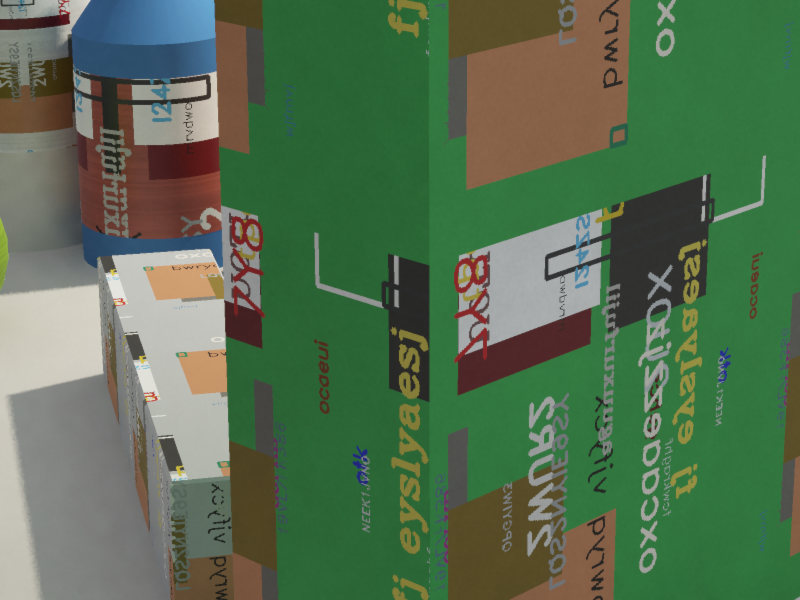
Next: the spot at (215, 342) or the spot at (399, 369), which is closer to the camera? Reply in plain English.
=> It looks like the spot at (399, 369) is nearer.
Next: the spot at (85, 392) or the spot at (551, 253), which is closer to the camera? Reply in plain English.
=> It looks like the spot at (551, 253) is nearer.
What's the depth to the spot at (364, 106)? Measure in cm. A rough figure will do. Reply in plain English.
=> It's roughly 39 centimetres from the lens.
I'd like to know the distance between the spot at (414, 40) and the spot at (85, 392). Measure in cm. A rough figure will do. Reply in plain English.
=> 36 centimetres or so.
